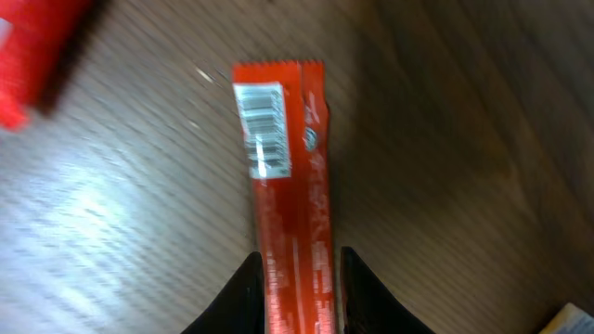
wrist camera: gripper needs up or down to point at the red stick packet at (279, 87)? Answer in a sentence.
In the camera picture, the vertical way to aim at the red stick packet at (279, 87) is up.
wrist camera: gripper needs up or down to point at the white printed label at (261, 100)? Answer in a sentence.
In the camera picture, the vertical way to aim at the white printed label at (261, 100) is up.
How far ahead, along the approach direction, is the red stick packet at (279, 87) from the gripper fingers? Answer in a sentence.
Along the tool axis, the red stick packet at (279, 87) sits beyond the tool tip by 3 centimeters.
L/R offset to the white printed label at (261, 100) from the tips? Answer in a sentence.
Compared with the fingertips, the white printed label at (261, 100) sits off to the side by 1 centimeter to the left.
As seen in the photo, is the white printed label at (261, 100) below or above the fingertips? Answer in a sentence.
In the photo, the white printed label at (261, 100) is above the fingertips.
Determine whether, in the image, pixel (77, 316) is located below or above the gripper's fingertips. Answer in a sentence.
Pixel (77, 316) appears below the gripper's fingertips in the image.
